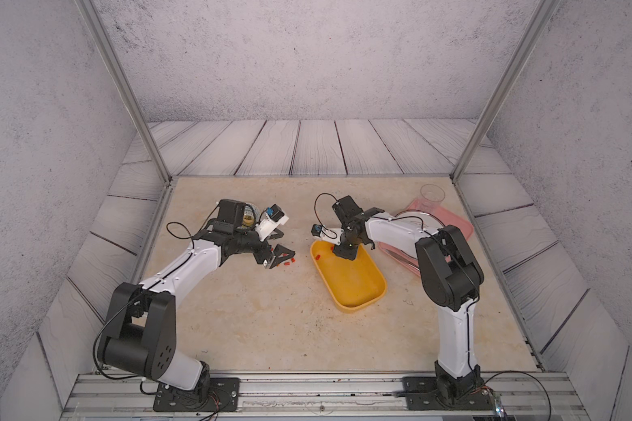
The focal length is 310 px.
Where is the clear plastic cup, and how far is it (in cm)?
(432, 197), 110.4 cm
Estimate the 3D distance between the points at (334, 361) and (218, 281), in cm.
40.8
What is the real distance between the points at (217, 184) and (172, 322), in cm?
81.0
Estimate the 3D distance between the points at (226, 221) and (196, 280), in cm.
17.7
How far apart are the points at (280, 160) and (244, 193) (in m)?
0.19
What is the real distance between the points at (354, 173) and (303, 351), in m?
0.72
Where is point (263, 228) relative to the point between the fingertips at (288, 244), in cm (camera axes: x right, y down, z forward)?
-6.2, -5.1, -7.7
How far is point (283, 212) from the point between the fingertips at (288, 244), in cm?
12.1
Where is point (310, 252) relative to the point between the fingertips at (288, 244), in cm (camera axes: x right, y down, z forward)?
6.4, 3.9, 9.9
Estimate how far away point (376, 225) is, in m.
0.70
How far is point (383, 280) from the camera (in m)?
0.88
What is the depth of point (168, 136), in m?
1.13
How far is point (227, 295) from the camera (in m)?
0.92
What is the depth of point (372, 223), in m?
0.72
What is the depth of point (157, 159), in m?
1.17
